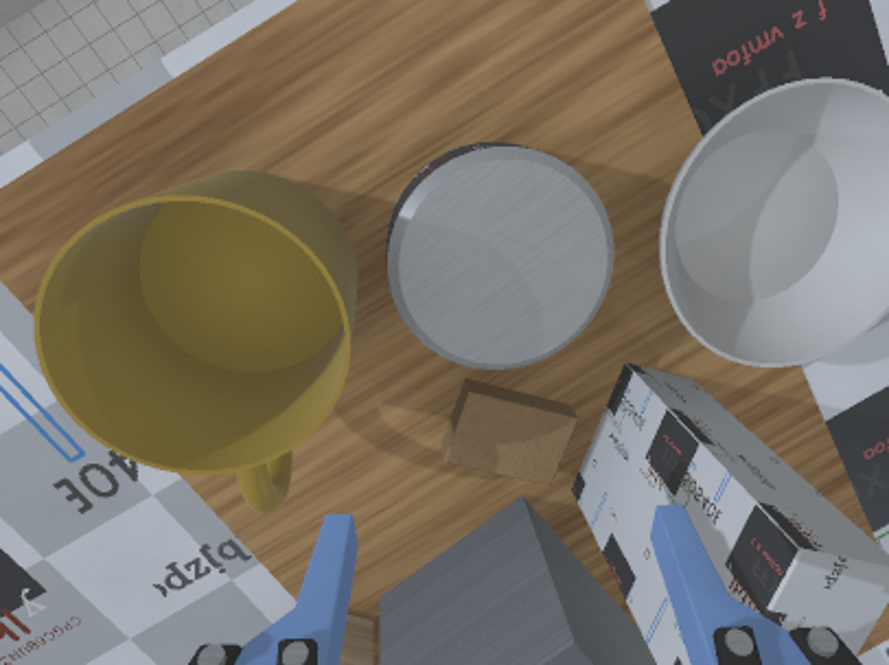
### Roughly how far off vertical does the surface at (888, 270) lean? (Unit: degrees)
26°

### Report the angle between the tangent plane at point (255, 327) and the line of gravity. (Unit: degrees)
90°

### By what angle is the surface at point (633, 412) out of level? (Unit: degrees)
90°

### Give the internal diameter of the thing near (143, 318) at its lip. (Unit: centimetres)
8cm

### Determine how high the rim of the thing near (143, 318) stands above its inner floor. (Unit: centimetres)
7cm

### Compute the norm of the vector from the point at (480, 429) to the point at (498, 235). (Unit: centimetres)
9cm

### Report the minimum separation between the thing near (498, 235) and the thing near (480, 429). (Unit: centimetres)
2cm

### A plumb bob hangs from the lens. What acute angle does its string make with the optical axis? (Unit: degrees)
22°

